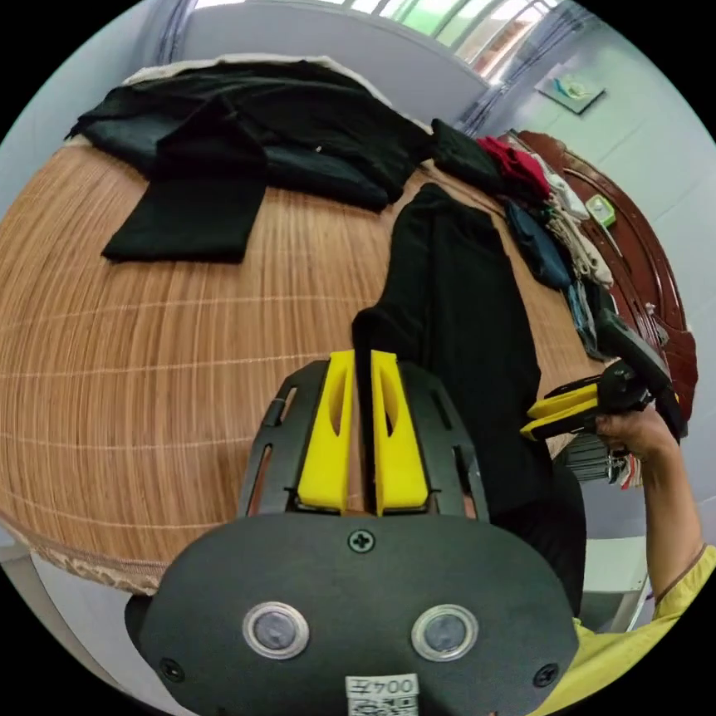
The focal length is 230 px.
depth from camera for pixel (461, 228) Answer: 47.7 cm
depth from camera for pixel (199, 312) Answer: 25.0 cm
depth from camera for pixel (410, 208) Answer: 46.3 cm
